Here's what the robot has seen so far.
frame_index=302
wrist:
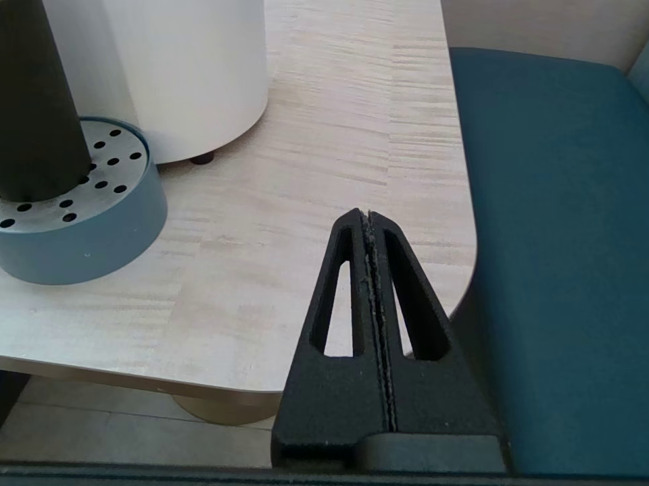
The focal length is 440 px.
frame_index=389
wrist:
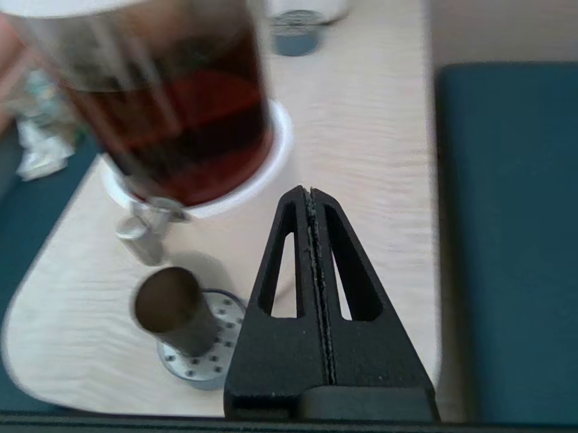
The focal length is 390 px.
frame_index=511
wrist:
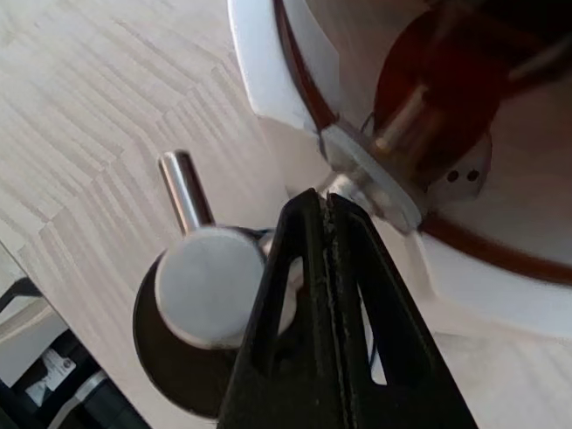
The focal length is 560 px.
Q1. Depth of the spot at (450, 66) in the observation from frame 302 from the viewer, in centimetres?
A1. About 49.7 centimeters from the camera.

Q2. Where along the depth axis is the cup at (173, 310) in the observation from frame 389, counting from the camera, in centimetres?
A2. Somewhere near 42.8 centimeters.

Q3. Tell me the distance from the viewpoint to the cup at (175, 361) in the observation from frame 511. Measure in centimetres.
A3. The camera is 20.7 centimeters from the cup at (175, 361) in the observation from frame 511.

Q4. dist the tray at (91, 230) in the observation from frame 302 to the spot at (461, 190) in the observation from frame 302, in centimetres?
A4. Estimated: 26.9 centimeters.

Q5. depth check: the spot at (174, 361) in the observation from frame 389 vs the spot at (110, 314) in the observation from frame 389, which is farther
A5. The spot at (110, 314) in the observation from frame 389 is farther.

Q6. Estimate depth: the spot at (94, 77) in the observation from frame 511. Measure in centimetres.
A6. The spot at (94, 77) in the observation from frame 511 sits about 41.7 centimeters away.

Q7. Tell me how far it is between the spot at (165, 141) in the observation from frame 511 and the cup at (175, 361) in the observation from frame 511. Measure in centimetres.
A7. Straight line: 22.6 centimeters.

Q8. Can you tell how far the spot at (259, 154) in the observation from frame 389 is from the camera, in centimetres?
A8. Estimated at 37.9 centimeters.

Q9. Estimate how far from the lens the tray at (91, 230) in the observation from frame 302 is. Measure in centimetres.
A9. It's about 25.8 centimeters away.

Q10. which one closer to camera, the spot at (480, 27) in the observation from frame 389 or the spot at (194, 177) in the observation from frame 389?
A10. The closer one is the spot at (194, 177) in the observation from frame 389.

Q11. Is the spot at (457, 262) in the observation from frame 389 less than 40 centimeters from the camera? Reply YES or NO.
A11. NO

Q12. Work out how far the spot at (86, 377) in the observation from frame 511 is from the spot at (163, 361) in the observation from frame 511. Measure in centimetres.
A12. Approximately 83.8 centimeters.

